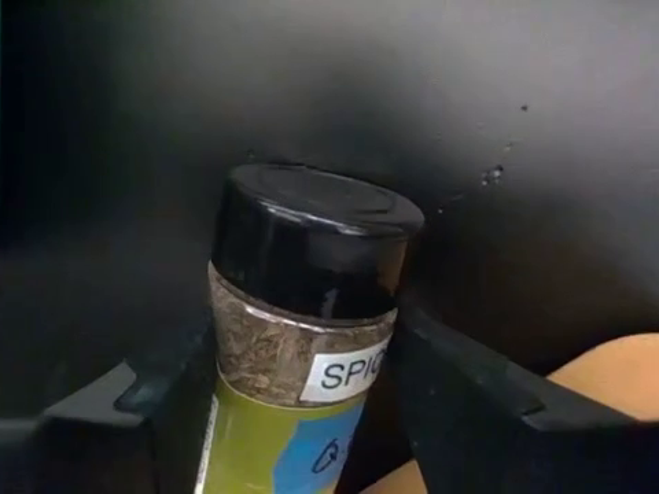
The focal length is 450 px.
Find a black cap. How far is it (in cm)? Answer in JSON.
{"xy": [310, 250], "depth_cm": 8.0}
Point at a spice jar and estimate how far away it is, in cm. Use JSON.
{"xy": [301, 316], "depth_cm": 8.4}
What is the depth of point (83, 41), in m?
0.123
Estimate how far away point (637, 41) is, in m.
0.097
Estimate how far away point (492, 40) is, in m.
0.103
